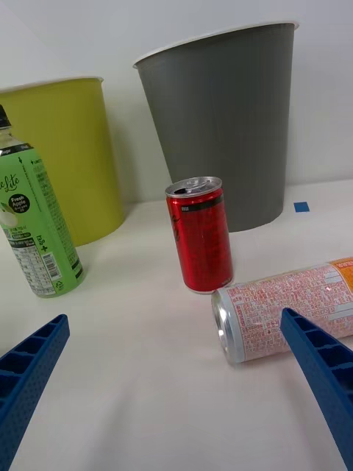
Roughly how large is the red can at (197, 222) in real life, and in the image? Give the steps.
Physical size ≈ 11.2 cm
Opposite edges: (192, 178), (207, 292)
Size in pixels = √((207 - 192)² + (292 - 178)²) = 115 px
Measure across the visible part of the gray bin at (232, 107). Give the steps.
Physical size ≈ 23.1 cm
Opposite edges: (213, 35), (260, 224)
Size in pixels = √((260 - 213)² + (224 - 35)²) = 195 px
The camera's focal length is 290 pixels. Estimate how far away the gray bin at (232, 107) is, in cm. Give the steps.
Distance = focal length × physical size / size in pixels = 290 × 23.1 / 195 = 34.4 cm
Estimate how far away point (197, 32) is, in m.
0.438
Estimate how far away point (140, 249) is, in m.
0.401
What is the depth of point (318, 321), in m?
0.184
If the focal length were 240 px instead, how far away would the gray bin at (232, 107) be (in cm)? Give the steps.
Distance = focal length × physical size / size in pixels = 240 × 23.1 / 195 = 28.4 cm
